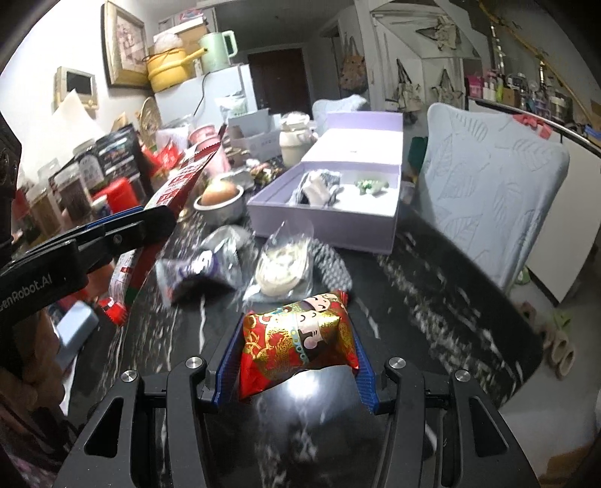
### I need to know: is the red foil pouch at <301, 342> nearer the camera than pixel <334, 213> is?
Yes.

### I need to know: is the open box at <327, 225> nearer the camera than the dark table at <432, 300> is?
No.

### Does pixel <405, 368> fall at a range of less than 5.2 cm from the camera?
No.

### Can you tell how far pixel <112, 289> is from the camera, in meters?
Approximately 0.112 m.

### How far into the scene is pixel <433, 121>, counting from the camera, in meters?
Approximately 0.494 m.

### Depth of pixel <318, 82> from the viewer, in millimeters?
Approximately 2896 mm.

